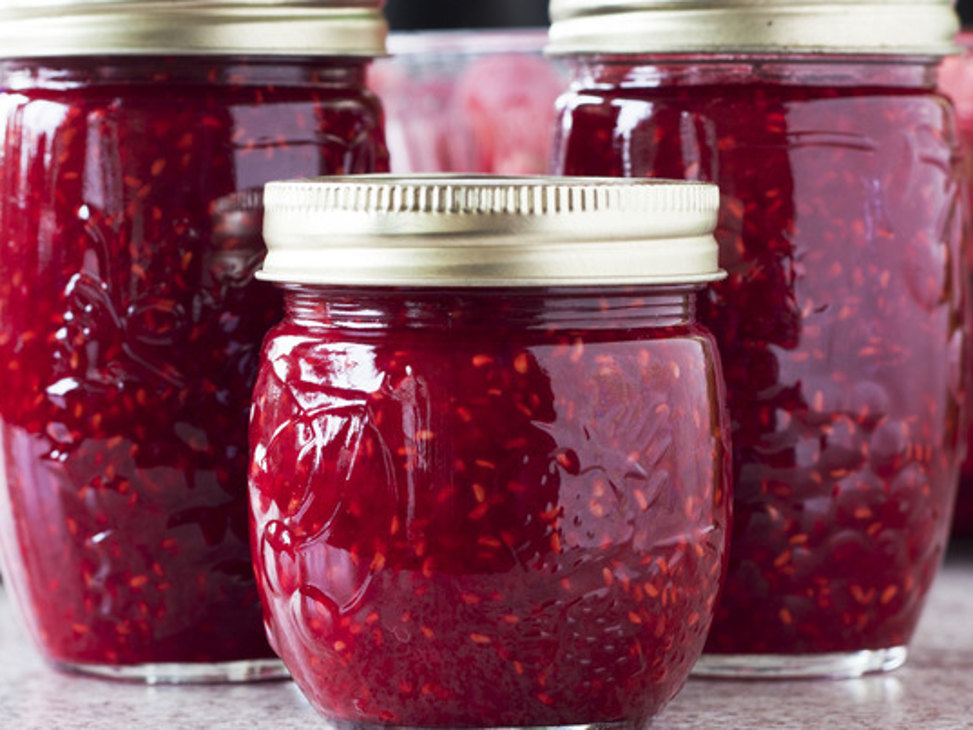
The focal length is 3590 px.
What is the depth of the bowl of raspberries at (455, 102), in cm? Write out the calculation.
Edge pixels: (369, 84), (566, 84)
Real size ≈ 3.8 cm
Size in the image = 566 - 369 = 197 px
Depth = focal length · real size / size in the image = 3590 · 3.8 / 197 = 69.2 cm
